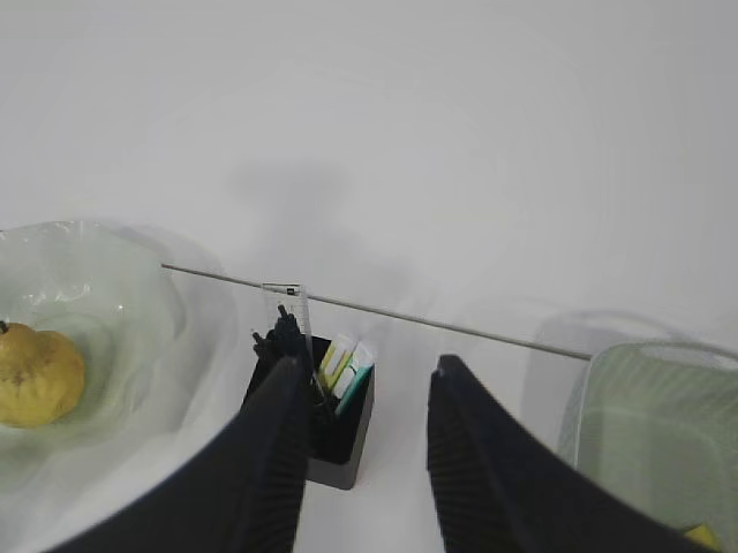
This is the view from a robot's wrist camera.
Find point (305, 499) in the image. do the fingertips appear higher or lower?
higher
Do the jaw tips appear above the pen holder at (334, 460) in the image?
yes
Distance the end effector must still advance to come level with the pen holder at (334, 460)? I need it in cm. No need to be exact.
approx. 16 centimetres
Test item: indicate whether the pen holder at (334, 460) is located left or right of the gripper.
left
